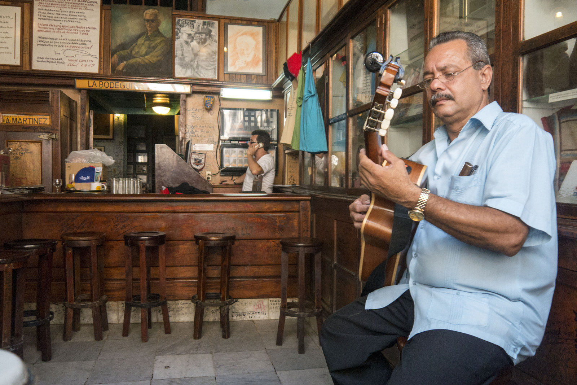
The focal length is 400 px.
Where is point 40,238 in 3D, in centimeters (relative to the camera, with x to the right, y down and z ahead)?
(-204, 38, 332)

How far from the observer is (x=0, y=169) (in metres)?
3.14

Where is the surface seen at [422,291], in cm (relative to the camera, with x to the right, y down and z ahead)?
(45, 33, 135)

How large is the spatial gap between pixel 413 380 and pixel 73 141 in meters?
6.09

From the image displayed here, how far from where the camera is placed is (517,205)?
1104mm

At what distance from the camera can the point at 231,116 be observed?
6270 mm

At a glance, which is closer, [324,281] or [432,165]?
[432,165]

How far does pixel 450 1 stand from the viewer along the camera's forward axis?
206 cm

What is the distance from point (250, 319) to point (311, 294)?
1.97 ft

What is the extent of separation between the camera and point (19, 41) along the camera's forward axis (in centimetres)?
572

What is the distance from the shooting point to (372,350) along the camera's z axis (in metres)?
1.49

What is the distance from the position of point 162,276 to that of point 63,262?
891 millimetres

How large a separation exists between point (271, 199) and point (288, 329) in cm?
112

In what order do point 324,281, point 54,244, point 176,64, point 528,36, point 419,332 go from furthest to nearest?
point 176,64
point 324,281
point 54,244
point 528,36
point 419,332

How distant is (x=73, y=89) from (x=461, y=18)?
5699 mm

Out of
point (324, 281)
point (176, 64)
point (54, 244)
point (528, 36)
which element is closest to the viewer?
point (528, 36)

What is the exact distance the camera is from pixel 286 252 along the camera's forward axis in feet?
9.98

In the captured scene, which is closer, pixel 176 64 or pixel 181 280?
pixel 181 280

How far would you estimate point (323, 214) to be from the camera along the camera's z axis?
3.40 m

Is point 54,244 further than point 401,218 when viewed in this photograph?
Yes

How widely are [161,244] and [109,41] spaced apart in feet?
13.6

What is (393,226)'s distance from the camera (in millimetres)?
1507

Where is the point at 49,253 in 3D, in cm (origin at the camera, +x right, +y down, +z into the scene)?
(-171, 43, 289)
